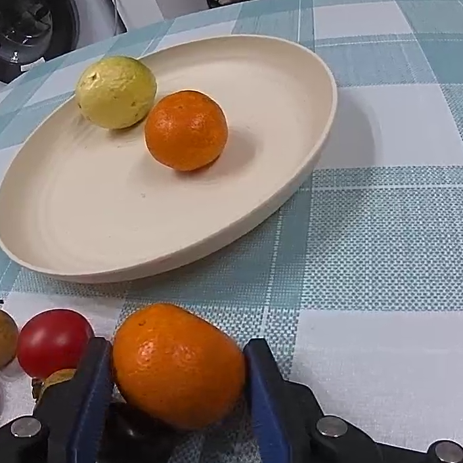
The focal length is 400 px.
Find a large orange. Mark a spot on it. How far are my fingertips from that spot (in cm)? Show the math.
Where the fingertips would meet: at (179, 364), depth ≈ 12.9 cm
Large orange: at (181, 369), depth ≈ 10.0 cm
Ahead = object depth - fingertip depth = 10.0 - 12.9 = -2.9 cm
Right of the fingertips ≈ 0.0 cm
Down from the fingertips ≈ -0.7 cm
Distance = √(ahead² + right² + down²) = √((-2.9)² + 0.0² + (-0.7)²) = 3.0 cm
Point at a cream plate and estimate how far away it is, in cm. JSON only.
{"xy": [86, 206], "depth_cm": 21.8}
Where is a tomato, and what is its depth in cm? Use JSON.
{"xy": [53, 339], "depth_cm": 13.8}
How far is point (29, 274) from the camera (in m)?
0.206
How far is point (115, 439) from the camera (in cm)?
10.6
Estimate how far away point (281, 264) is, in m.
0.151
